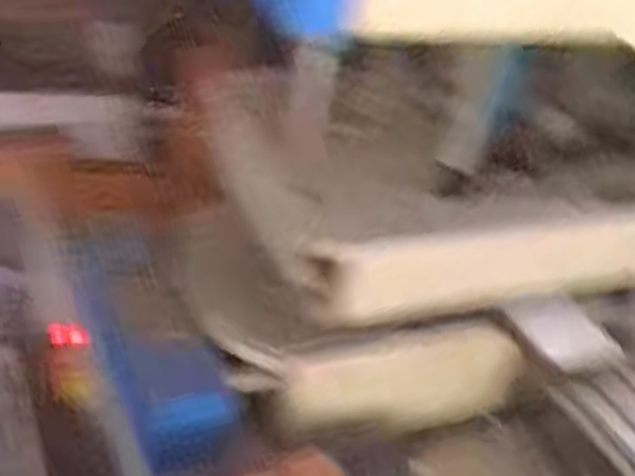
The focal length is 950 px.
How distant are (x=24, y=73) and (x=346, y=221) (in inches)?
25.36

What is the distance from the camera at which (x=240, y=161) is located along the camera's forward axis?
122.5cm

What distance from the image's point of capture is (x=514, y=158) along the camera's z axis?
3.256 ft

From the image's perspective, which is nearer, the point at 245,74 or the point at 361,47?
the point at 361,47

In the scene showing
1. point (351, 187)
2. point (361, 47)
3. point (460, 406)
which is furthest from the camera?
point (351, 187)

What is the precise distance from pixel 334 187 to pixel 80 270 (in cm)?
61.9

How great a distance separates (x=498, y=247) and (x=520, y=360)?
150 mm

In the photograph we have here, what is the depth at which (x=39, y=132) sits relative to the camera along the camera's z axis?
65.22 inches

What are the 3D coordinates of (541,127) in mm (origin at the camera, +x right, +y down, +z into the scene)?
(234, -116, 983)

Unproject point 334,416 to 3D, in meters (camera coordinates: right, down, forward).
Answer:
(0.018, 0.191, 1.012)

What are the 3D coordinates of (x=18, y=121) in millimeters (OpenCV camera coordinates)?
(-509, -196, 1740)

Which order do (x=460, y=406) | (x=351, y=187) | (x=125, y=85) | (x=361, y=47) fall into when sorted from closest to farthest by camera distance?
(x=361, y=47), (x=460, y=406), (x=351, y=187), (x=125, y=85)

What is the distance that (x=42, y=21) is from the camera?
4.420ft

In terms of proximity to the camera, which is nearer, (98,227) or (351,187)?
(351,187)

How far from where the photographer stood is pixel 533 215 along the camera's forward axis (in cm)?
95.1

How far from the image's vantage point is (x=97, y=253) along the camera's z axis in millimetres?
1514

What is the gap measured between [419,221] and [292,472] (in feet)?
1.149

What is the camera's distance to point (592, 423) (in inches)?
36.53

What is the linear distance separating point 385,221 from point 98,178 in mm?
495

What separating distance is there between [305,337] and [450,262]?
0.538 ft

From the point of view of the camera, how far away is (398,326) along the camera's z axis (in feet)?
3.126

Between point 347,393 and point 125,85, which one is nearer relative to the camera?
point 347,393

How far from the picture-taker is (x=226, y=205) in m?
1.299
